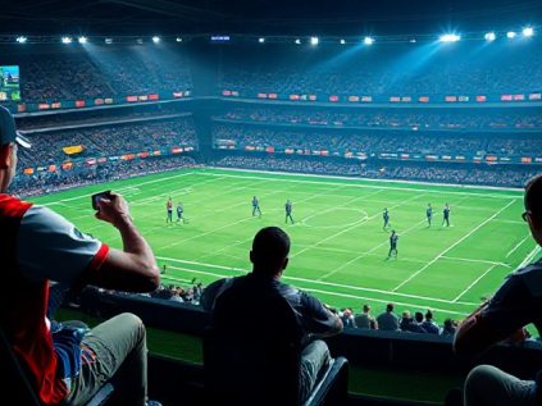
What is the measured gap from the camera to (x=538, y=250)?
35.2 m

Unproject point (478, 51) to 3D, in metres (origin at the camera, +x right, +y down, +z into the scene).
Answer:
(23.79, -17.33, 72.83)

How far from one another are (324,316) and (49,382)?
1702 millimetres

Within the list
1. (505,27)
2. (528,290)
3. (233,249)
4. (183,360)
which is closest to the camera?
(528,290)

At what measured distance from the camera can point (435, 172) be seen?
6421 centimetres

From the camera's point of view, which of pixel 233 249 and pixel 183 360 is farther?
pixel 233 249

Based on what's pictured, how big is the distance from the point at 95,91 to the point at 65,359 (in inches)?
2936

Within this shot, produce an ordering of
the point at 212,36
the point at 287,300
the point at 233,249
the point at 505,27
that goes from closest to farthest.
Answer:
the point at 287,300
the point at 233,249
the point at 505,27
the point at 212,36

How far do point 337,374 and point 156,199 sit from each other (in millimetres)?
51709

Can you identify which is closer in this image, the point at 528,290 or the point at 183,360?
the point at 528,290

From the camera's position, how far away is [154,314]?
353 inches

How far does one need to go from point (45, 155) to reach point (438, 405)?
215 ft

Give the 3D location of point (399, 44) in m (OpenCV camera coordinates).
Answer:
(15.43, -19.14, 77.07)

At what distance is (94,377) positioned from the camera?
3.44 metres

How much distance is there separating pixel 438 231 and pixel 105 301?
34.0 metres

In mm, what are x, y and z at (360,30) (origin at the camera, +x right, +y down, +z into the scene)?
(9669, -18638, 69165)

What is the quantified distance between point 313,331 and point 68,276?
5.66 feet

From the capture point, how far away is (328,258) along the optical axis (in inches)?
1393

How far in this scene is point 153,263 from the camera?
312 centimetres

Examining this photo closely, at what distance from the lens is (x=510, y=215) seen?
44642 mm

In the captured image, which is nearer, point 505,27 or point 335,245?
point 335,245

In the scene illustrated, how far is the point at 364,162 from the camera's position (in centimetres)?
7045

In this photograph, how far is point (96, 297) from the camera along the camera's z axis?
996 centimetres
